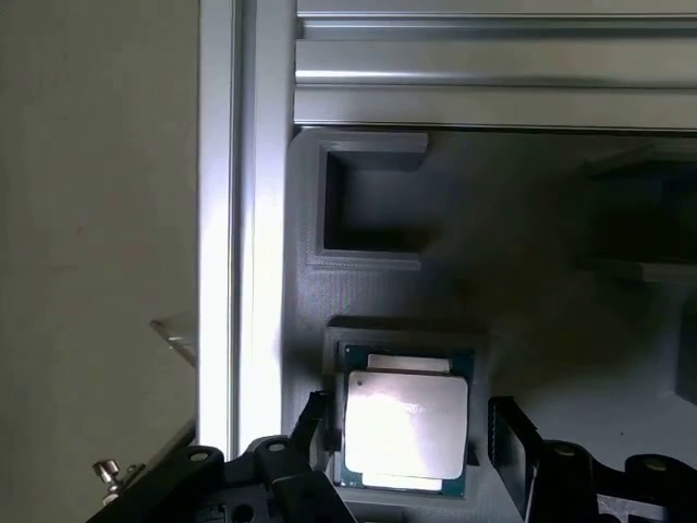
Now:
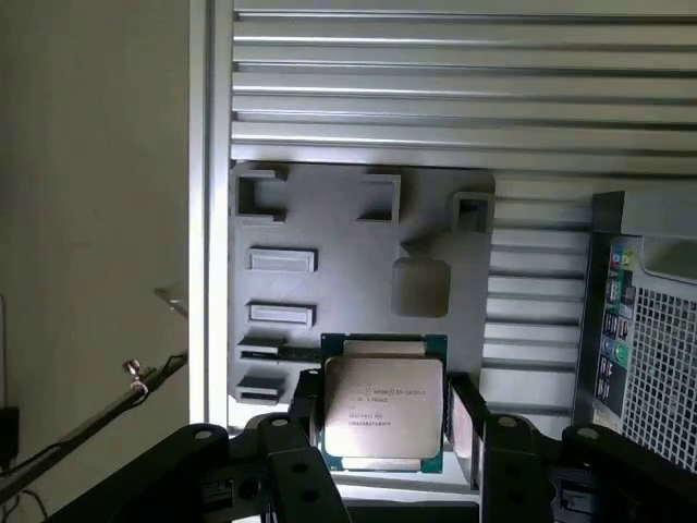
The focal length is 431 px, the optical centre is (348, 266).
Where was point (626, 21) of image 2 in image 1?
out of view
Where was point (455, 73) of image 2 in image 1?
out of view
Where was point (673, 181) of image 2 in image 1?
out of view
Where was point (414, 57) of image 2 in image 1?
out of view
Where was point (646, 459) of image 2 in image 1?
on the gripper
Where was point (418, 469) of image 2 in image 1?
moved
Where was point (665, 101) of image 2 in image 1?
out of view
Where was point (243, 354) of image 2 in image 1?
out of view
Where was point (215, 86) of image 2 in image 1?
out of view
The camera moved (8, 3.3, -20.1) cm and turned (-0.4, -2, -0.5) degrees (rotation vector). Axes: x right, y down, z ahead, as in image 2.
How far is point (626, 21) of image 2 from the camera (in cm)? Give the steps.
Match in image 1: out of view, so can't triangulate
Depth ≈ 33.1 cm
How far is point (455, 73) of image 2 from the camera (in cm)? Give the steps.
Match in image 1: out of view, so can't triangulate
Depth ≈ 33.9 cm
